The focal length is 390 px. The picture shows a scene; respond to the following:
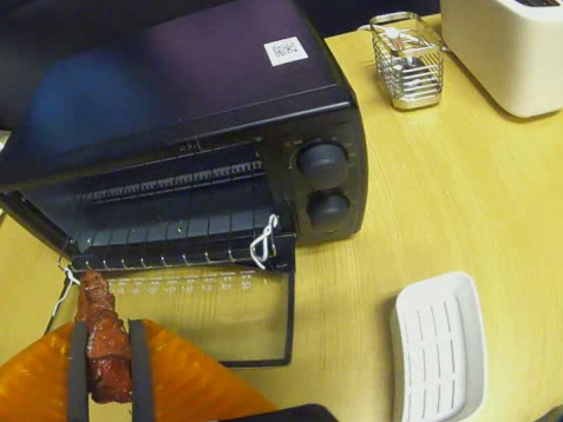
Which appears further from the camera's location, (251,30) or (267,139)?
(251,30)

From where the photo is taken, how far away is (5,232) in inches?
18.87

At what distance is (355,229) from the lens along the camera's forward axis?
36.8cm

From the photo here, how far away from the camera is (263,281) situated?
0.38 metres

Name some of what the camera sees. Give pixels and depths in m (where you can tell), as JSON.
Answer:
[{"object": "white cord ties", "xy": [264, 244]}, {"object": "white ribbed tray", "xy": [439, 351]}, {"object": "table", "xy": [471, 200]}, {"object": "toaster oven", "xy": [182, 136], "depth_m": 0.255}, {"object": "wire basket", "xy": [407, 59]}, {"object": "orange plate", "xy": [23, 389], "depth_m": 0.078}]

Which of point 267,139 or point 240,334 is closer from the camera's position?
point 267,139

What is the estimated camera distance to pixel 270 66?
283 mm

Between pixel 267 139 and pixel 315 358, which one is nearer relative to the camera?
pixel 267 139

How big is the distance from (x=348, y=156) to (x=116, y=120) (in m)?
0.19

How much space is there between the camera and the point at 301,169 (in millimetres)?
281

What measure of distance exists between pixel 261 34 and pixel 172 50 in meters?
0.09

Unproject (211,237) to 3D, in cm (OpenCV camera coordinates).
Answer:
(-6.9, 3.0, 38.3)

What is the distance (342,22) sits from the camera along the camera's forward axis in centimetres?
70.3

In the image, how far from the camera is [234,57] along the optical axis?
0.993ft

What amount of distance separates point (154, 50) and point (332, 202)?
0.802ft

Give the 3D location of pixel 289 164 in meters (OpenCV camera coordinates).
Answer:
(0.007, -0.037, 0.280)

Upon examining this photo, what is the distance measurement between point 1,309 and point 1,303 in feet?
0.04

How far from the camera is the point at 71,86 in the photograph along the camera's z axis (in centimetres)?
34.2
